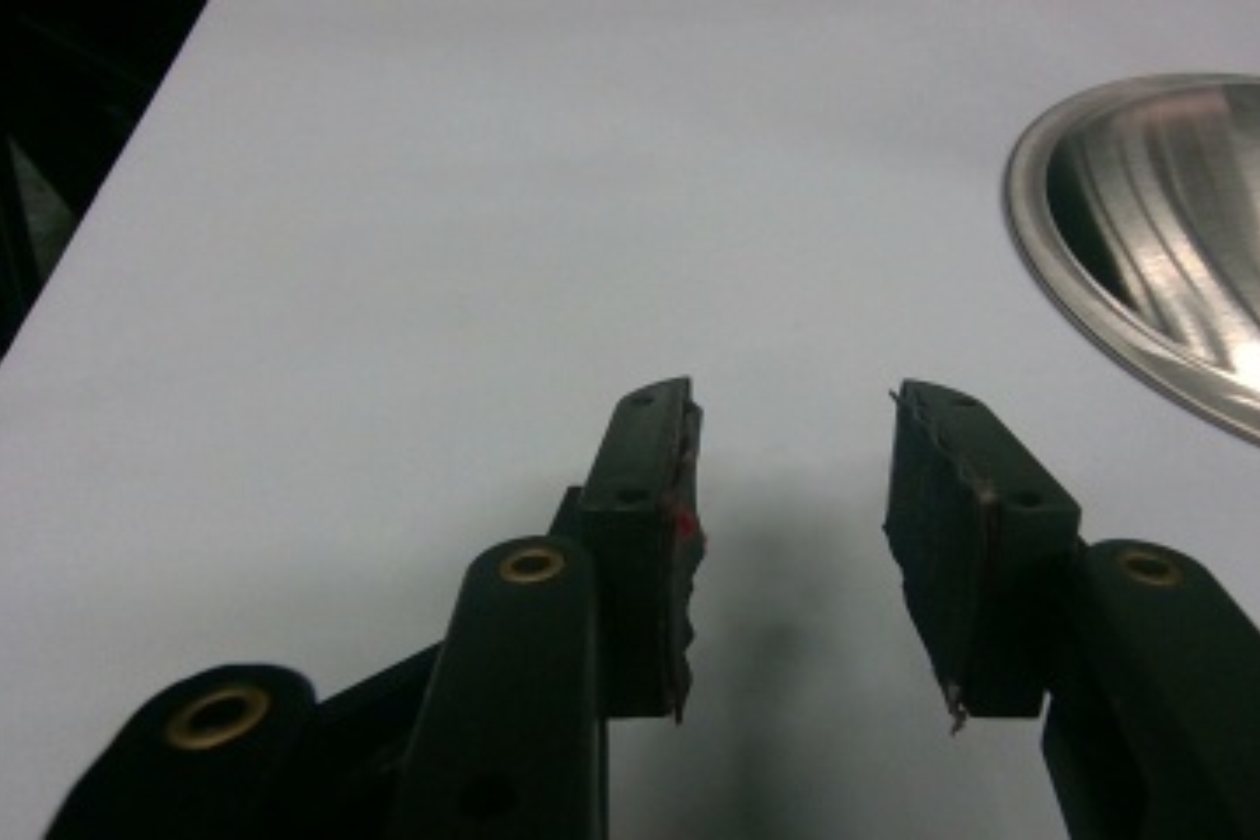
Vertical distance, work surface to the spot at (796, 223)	0.0 in.
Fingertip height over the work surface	1.0 in.
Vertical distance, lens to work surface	4.5 in.
